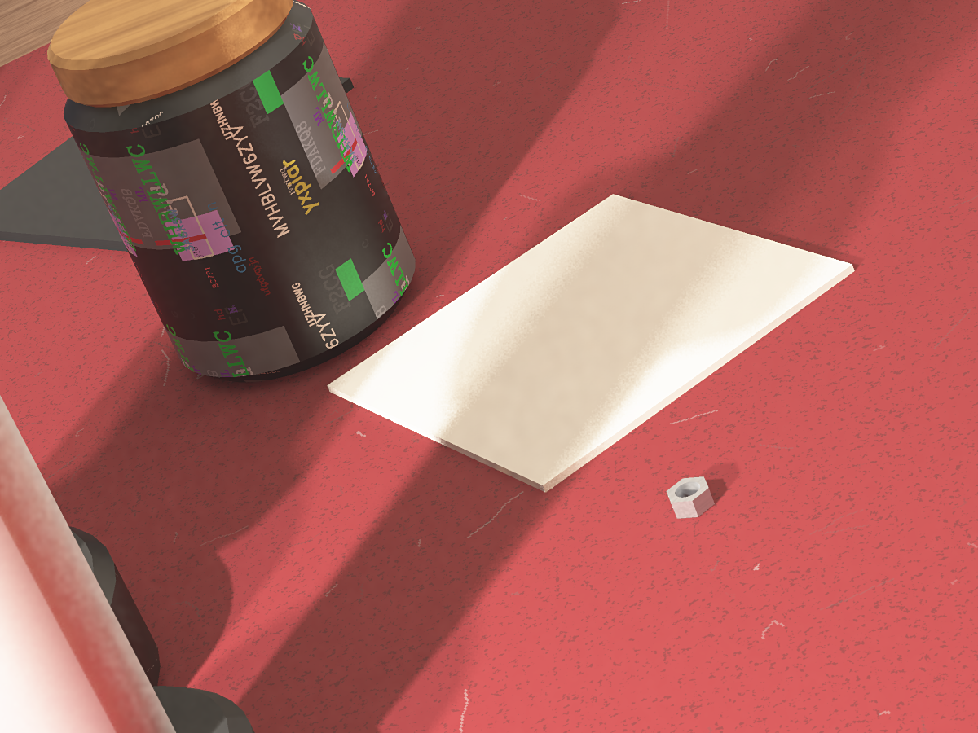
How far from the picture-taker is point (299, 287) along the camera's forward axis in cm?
74.6

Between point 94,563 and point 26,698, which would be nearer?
point 26,698

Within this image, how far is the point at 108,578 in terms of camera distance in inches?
24.90

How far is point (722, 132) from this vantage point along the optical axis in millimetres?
802

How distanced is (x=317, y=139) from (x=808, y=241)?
0.459 feet

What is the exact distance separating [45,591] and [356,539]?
16.5 cm

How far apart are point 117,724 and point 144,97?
9.37 inches

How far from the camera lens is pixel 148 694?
54.5 centimetres

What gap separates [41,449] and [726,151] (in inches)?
8.77

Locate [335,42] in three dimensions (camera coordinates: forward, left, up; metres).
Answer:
(0.986, 0.058, 0.121)

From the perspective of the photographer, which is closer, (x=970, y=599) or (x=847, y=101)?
(x=970, y=599)

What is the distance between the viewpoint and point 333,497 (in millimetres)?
695

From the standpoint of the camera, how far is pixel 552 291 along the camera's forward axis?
2.448ft

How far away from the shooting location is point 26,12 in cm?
351.0

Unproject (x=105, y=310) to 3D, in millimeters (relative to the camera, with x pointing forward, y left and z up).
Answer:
(850, 124, 18)

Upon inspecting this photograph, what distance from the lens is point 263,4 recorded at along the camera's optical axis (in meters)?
0.72

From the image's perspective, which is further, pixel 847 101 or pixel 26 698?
pixel 847 101
